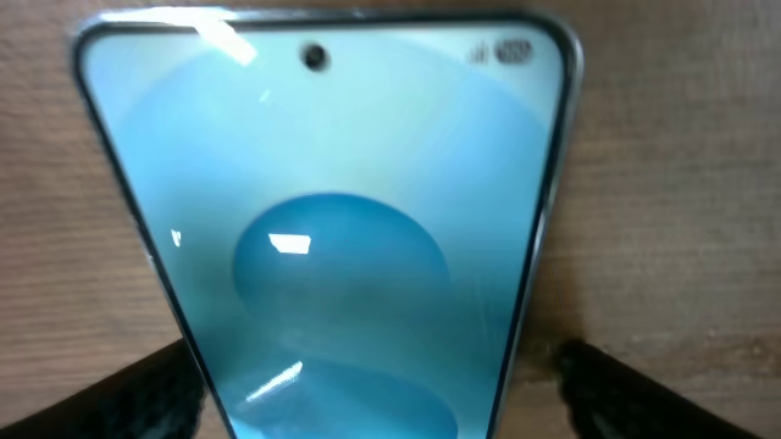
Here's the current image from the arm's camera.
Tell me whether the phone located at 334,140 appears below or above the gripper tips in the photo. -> Above.
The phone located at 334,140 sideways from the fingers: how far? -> Left: 8 mm.
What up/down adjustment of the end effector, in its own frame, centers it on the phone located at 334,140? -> Up: 56 mm.
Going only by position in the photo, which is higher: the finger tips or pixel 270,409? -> The finger tips.
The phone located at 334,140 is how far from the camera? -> 61 mm.
